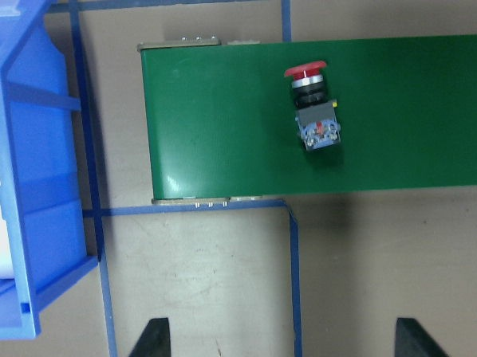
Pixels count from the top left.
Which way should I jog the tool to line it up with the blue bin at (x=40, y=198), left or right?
The answer is left.
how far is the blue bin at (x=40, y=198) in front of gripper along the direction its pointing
Something like 20.3 cm.
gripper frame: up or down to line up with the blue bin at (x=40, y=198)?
Go up.
